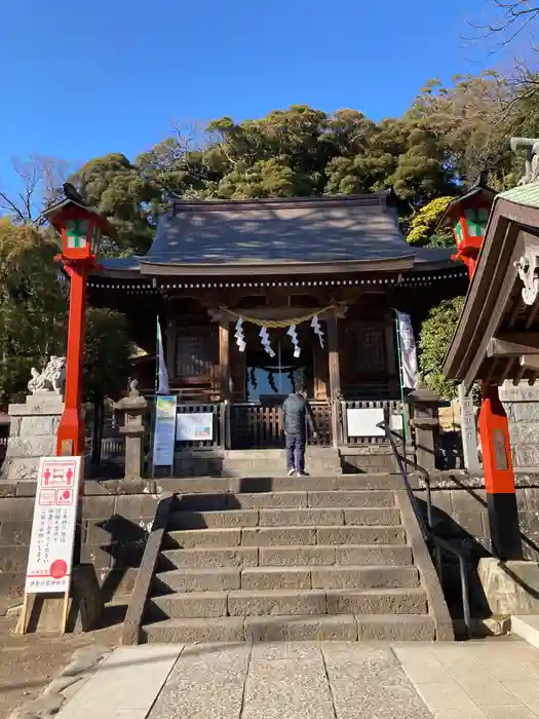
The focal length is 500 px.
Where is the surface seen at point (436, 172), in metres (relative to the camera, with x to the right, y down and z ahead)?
(10.81, -12.10, 32.19)

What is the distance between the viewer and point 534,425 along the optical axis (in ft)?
28.3

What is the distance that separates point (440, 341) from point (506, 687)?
33.8ft

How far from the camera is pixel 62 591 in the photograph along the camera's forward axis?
539cm

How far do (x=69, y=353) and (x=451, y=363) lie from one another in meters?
5.02

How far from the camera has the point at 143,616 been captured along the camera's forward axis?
192 inches

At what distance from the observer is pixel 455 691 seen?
3479 millimetres

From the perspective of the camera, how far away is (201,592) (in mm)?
5363

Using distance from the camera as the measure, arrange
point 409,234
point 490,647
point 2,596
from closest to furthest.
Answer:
point 490,647, point 2,596, point 409,234

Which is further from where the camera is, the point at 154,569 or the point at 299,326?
the point at 299,326

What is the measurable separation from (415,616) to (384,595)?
34 centimetres

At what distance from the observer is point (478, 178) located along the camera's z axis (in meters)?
7.93

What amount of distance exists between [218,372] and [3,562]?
699cm

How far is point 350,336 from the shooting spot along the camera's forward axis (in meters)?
13.5

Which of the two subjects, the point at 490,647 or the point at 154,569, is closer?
the point at 490,647

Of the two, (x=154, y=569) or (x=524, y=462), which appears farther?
(x=524, y=462)

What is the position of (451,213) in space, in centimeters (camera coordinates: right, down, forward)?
(309, -248, 846)

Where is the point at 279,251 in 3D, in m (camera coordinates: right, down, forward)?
(0.29, -3.05, 14.05)

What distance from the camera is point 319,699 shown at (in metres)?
3.40

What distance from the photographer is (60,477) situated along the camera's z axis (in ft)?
19.3

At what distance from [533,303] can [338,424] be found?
22.0 feet

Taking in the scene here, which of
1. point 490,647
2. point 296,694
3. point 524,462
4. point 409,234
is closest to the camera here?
point 296,694

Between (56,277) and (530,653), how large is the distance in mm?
13680
